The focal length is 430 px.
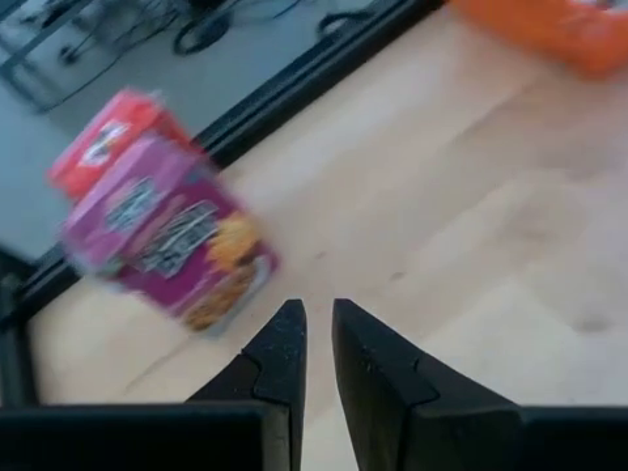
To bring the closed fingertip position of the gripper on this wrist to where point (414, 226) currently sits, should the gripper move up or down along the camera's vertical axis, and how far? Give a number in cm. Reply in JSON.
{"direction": "up", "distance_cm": 2.5}

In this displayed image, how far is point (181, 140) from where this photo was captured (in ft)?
0.78

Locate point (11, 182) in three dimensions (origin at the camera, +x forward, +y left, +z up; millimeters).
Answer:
(2003, 1533, 269)

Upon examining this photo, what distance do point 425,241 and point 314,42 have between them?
1.66 meters

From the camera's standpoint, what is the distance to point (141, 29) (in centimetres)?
229.4

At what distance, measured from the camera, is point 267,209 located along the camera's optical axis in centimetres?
31.8

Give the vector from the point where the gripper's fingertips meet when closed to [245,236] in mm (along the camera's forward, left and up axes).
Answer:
(136, 41, 20)

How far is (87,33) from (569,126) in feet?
9.79

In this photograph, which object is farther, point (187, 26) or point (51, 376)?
point (187, 26)

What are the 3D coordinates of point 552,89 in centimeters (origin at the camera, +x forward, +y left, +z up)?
(29.2, -15.6, 9.6)

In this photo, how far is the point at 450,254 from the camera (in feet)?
0.85

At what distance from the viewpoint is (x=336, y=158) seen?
12.62 inches

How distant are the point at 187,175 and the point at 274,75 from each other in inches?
64.63

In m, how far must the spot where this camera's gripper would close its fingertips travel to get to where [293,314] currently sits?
0.02

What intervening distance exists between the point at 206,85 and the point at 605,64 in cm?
178.2

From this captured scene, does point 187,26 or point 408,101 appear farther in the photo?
point 187,26

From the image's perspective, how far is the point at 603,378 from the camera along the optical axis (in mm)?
208

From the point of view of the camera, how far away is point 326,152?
0.33 m

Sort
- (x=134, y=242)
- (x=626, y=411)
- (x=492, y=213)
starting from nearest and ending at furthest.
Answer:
(x=626, y=411), (x=134, y=242), (x=492, y=213)

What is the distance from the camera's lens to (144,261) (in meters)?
0.20

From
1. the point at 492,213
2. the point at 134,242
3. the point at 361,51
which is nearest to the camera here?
the point at 134,242

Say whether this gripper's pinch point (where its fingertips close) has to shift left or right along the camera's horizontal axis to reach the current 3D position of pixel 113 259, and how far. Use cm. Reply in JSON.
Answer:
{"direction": "left", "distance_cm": 9.3}

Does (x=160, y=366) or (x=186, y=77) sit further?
(x=186, y=77)

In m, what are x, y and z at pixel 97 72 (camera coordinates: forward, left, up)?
(2.229, 1.191, 0.898)

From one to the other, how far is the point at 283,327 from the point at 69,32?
3254mm

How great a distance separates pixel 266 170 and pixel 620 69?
0.795 ft

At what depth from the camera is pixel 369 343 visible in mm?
80
